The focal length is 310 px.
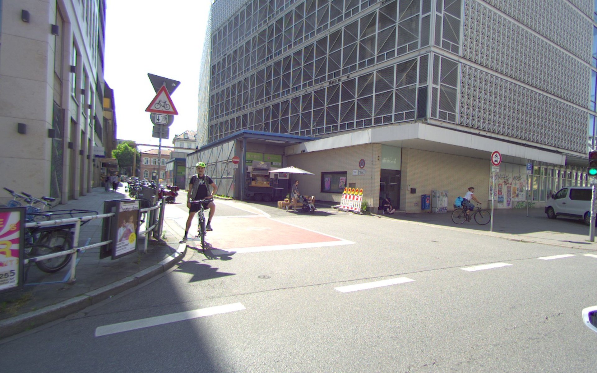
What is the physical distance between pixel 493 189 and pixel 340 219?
55.9ft

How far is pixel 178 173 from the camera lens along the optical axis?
54.4 meters

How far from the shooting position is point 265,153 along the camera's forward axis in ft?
85.3

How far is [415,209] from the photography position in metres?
19.5

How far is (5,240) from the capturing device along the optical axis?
337 cm

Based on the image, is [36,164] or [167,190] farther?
[167,190]

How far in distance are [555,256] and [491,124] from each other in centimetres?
1726

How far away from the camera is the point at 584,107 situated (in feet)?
98.3

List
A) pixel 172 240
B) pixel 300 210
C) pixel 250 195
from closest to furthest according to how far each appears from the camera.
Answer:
pixel 172 240
pixel 300 210
pixel 250 195

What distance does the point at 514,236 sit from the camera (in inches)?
426

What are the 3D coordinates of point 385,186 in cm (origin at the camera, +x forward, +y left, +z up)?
(1874, -516, 11)

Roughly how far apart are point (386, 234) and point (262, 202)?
11946 mm

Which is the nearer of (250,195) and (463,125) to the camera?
(463,125)

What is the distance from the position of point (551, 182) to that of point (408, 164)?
2028 centimetres

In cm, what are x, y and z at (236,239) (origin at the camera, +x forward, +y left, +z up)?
(819, 171, -131)

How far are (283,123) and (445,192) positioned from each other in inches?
632

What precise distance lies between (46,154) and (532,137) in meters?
31.2

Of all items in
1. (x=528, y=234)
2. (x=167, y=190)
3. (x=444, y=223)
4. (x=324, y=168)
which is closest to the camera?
(x=528, y=234)

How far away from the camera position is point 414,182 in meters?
19.4

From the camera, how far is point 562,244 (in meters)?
9.40

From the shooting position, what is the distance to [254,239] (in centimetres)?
830

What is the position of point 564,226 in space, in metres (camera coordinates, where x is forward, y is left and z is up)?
(13.56, -11.68, -1.62)

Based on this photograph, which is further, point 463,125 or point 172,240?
point 463,125
